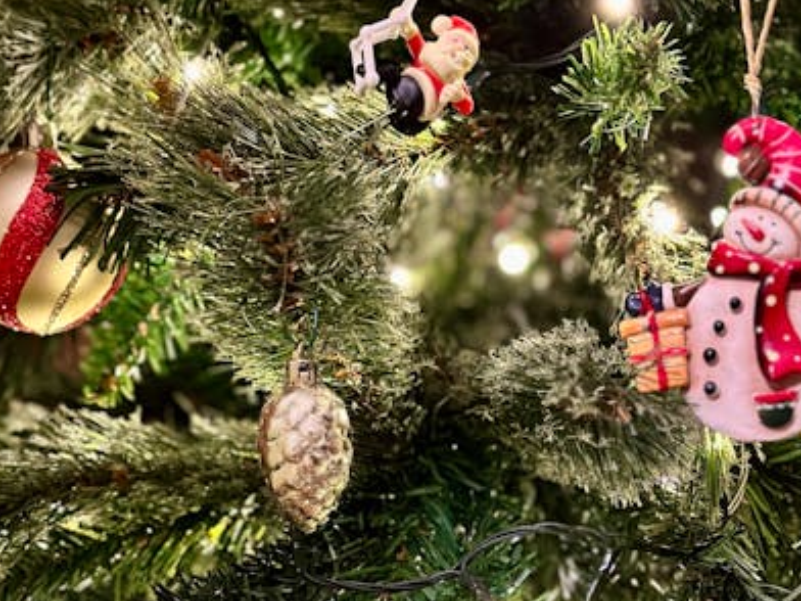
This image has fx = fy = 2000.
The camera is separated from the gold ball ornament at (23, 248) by 28.4 inches.
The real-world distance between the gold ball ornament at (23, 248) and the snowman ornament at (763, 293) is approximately 10.6 inches.
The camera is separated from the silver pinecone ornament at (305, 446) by 25.3 inches.
